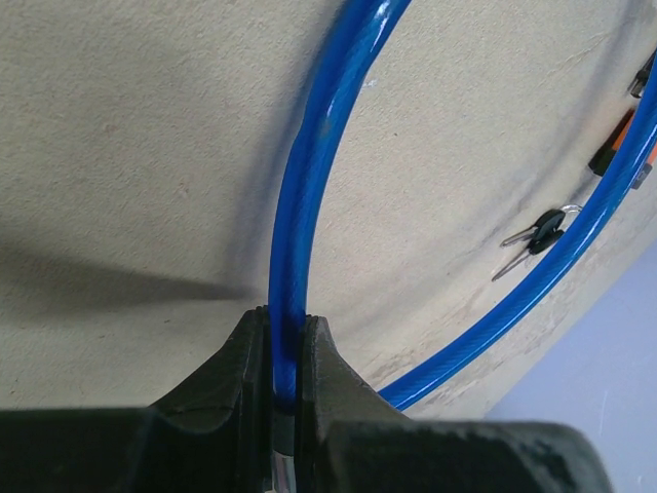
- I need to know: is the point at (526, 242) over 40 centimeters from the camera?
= nope
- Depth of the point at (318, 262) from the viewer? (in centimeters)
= 17.0
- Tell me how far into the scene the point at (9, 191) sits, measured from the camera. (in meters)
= 0.089
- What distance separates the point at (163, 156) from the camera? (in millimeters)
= 106
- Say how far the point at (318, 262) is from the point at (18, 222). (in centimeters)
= 10.0
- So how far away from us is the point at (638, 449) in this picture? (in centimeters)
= 55.9
